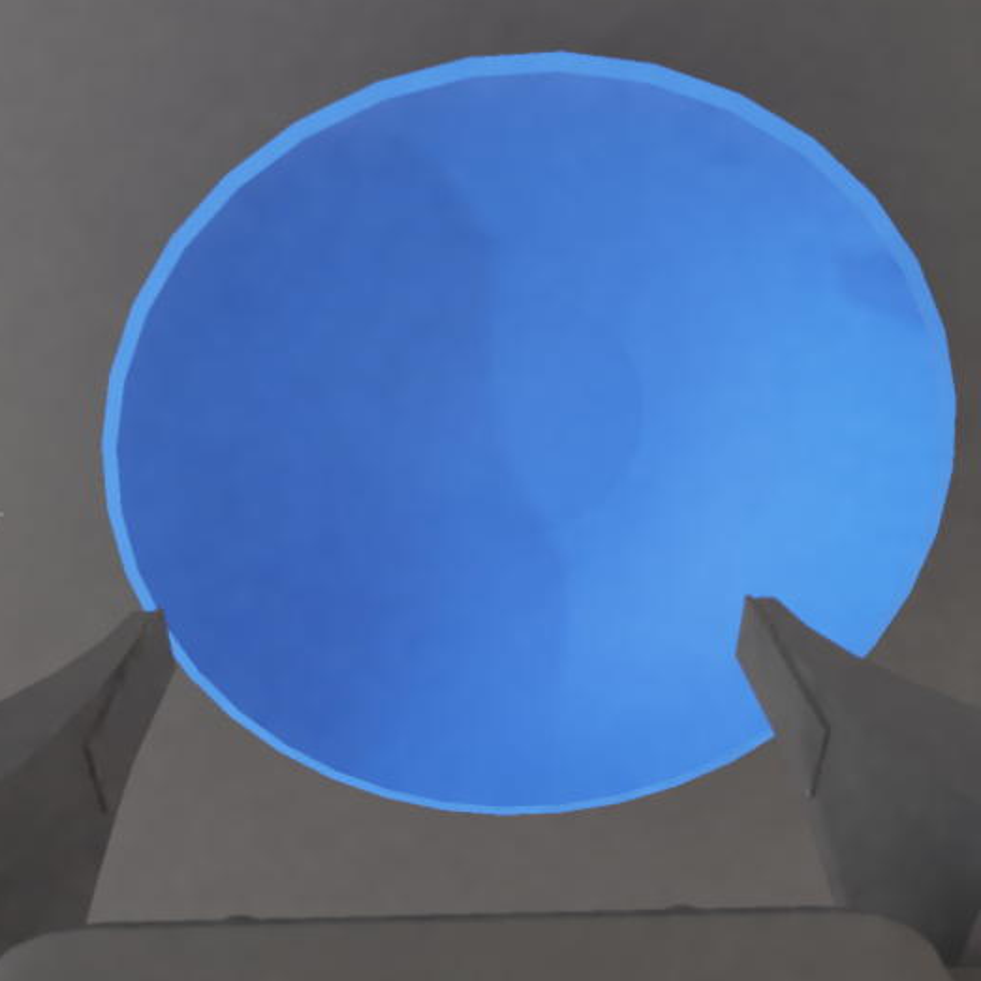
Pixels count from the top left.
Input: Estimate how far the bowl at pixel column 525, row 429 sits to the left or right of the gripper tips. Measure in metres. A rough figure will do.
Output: Right by 0.02 meters
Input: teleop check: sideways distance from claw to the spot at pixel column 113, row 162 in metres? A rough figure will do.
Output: Left by 0.08 meters
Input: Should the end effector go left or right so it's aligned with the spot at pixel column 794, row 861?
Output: Right
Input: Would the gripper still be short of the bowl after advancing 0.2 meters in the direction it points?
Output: No
